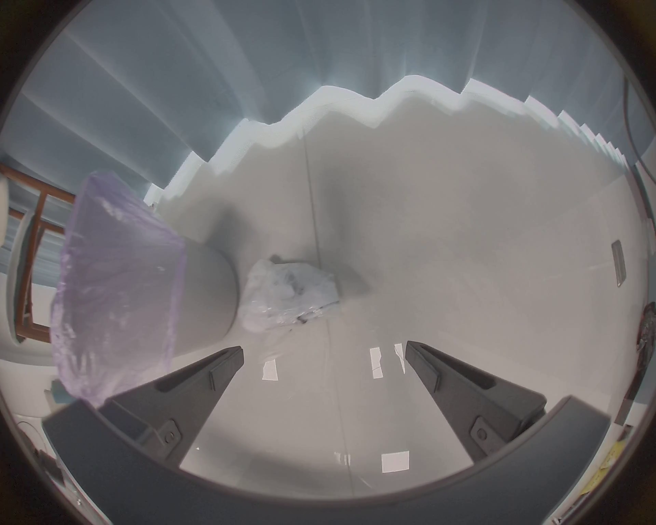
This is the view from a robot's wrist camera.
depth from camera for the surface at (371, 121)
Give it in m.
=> About 0.265 m.
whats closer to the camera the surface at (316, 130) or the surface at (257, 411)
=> The surface at (257, 411).
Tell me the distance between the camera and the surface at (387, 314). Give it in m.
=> About 0.208 m.
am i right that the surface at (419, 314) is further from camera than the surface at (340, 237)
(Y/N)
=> N.
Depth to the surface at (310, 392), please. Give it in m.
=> About 0.215 m.
